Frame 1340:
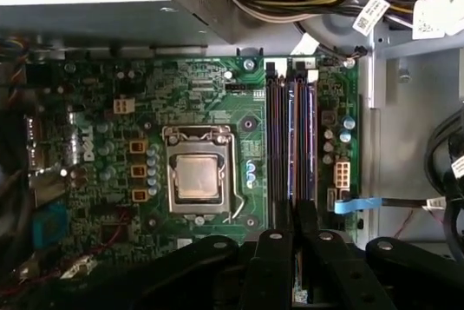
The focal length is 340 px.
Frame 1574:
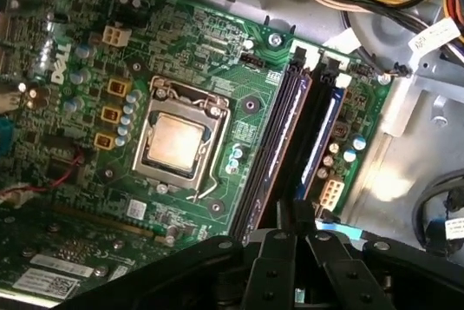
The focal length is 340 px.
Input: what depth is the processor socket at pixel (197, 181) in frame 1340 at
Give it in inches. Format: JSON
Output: {"estimate_in": 9.9}
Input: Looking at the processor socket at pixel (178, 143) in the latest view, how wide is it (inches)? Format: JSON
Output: {"estimate_in": 2.0}
